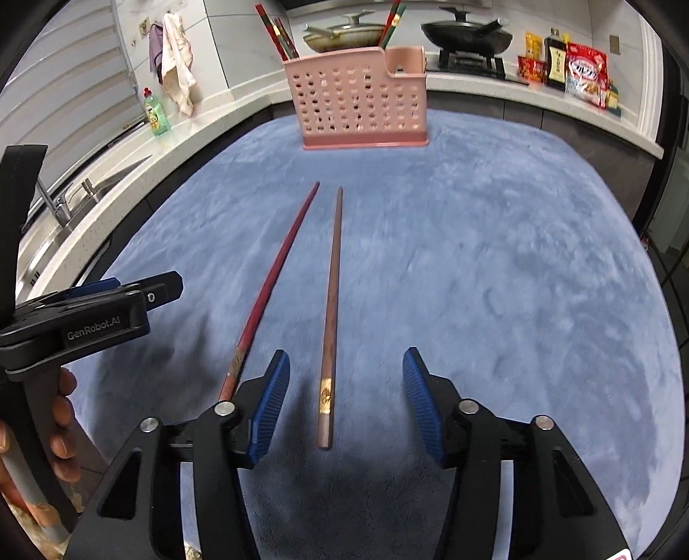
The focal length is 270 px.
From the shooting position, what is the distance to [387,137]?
0.33 metres

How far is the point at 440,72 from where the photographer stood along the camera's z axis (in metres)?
0.56

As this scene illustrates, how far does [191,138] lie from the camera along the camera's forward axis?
44.4cm

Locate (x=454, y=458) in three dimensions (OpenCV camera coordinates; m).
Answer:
(0.031, 0.050, 0.060)

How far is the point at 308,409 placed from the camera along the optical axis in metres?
0.14

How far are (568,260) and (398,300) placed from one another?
15.8cm

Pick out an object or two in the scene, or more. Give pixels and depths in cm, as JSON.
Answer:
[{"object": "brown chopstick", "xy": [331, 297], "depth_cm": 18.2}, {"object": "blue mat", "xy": [497, 267], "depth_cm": 17.9}, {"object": "pink perforated utensil basket", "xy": [360, 99], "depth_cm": 29.2}, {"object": "red chopstick", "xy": [273, 274], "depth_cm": 20.2}]

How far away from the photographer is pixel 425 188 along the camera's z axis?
255 millimetres

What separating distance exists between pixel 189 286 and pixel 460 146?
14.71 inches

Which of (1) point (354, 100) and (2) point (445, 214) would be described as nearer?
(2) point (445, 214)

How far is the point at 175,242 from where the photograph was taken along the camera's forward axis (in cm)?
27.0

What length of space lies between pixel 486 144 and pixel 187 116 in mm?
976

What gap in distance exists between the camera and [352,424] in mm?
129

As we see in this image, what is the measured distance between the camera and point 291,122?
1.656 ft

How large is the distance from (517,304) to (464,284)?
0.136 feet

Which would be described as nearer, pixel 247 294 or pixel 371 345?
pixel 371 345

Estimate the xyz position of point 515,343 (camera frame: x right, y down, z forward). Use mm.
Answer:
(107, 39, 140)

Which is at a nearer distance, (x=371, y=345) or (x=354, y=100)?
(x=371, y=345)
